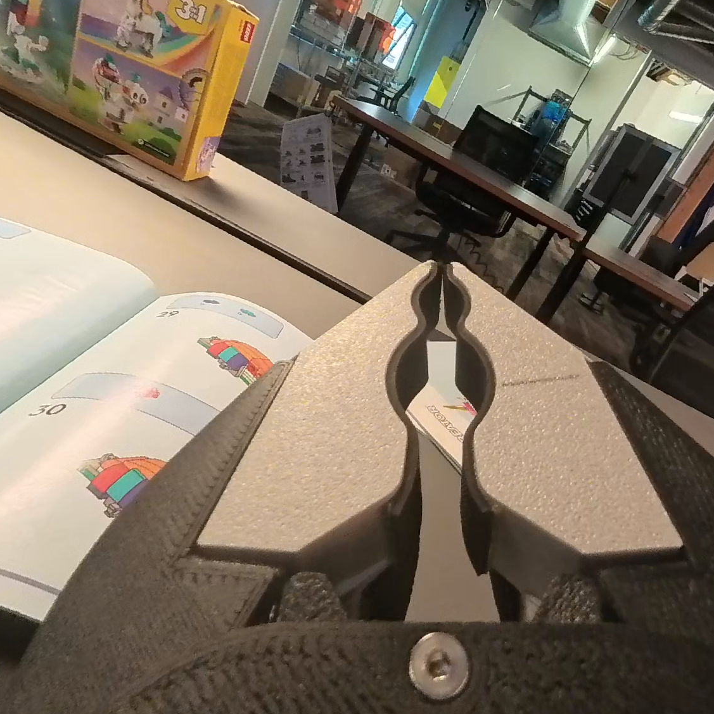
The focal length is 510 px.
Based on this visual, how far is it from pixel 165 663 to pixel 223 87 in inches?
17.76

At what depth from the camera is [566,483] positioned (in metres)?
0.070

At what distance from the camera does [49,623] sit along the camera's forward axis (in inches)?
2.65

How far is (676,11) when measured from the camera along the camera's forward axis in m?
4.109

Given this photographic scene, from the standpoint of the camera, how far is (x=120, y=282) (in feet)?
0.881

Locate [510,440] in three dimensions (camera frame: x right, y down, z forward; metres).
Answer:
(0.025, 0.013, 0.078)

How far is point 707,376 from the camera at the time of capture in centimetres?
170.6

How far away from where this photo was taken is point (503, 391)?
8.7cm

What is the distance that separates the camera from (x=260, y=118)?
4694 millimetres

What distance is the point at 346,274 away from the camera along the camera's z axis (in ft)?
1.383

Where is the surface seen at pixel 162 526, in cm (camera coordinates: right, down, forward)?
(-2.4, 2.2, 7.5)

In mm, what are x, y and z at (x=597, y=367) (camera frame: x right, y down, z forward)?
(45, 2, 89)

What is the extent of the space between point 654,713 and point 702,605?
0.016m

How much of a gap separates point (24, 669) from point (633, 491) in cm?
7.4

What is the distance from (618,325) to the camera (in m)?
4.011
